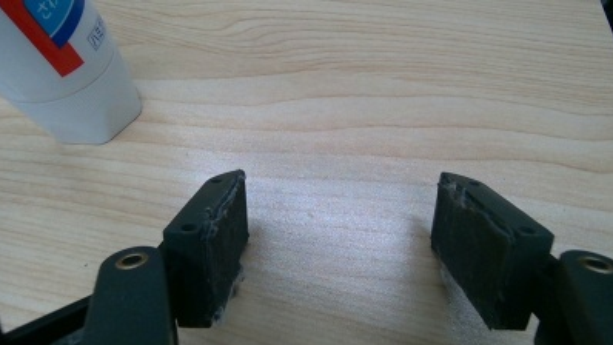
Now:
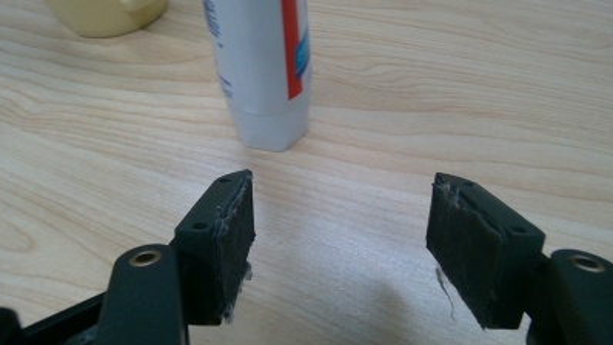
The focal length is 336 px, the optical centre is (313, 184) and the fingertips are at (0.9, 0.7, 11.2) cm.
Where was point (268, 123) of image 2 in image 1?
[54, 111]
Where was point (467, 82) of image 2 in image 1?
[346, 31]
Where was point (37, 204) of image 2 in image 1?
out of view
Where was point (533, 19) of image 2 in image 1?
out of view
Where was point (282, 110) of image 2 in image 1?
[62, 91]
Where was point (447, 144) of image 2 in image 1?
[314, 109]
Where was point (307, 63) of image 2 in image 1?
[77, 23]
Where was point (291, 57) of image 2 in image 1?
[23, 16]
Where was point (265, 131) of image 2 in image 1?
[60, 121]
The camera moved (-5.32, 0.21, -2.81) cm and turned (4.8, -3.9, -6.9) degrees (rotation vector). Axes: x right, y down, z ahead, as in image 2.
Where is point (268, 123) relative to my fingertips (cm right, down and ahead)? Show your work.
In image 1: (54, 111)
Lens distortion: small
Without the rotation = (54, 111) rotated by (-4.8, 3.9, 6.9) degrees = (101, 115)
Shift in x = 101 - 268 = -167 px
Pixels from centre = 101 - 313 = -212 px
Depth = (focal length · move right - pixels from centre · move ahead) / shift = (336 · (-5.32) - (-212) · (-2.81)) / (-167) = (-1787.52 - 595.72) / (-167) = -2383.24 / (-167) = 14.3 cm
Right of the camera = (x - centre x) · depth / focal length = (268 - 313) · 14.3 / 336 = -1.9 cm
Down from the camera = (y - centre y) · depth / focal length = (123 - 184) · 14.3 / 336 = -2.6 cm
From the fingertips = (right, down, depth) - fingertips = (-1.9, -2.6, 14.3) - (0.9, 0.7, 11.2) = (-2.8, -3.3, 3.1) cm
Between the fingers? no
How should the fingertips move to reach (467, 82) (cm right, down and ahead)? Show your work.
In image 1: (346, 31)
Lens distortion: small
Without the rotation = (346, 31) rotated by (-4.8, 3.9, 6.9) degrees = (384, 69)
Shift in x = 384 - 467 = -83 px
Pixels from centre = 384 - 313 = 71 px
Depth = (focal length · move right - pixels from centre · move ahead) / shift = (336 · (-5.32) - 71 · (-2.81)) / (-83) = (-1787.52 - (-199.51)) / (-83) = -1588.01 / (-83) = 19.1 cm
Right of the camera = (x - centre x) · depth / focal length = (467 - 313) · 19.1 / 336 = 8.8 cm
Down from the camera = (y - centre y) · depth / focal length = (82 - 184) · 19.1 / 336 = -5.8 cm
From the fingertips = (right, down, depth) - fingertips = (8.8, -5.8, 19.1) - (0.9, 0.7, 11.2) = (7.9, -6.5, 7.9) cm
Between the fingers? no
